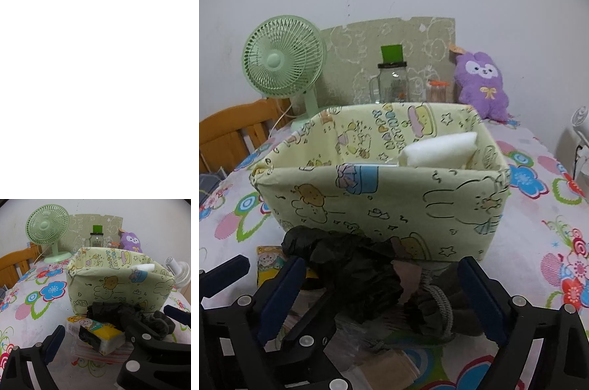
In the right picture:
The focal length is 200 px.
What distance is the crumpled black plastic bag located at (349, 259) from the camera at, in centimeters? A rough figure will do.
Estimated at 12cm.
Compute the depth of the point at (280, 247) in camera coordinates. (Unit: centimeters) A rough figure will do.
Maybe 15cm.
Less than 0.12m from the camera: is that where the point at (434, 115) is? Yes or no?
No
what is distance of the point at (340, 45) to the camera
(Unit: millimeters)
Roughly 474mm from the viewpoint.
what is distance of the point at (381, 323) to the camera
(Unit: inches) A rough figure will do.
That's 5in.
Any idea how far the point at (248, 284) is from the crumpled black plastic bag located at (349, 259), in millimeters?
Straight line: 142mm.
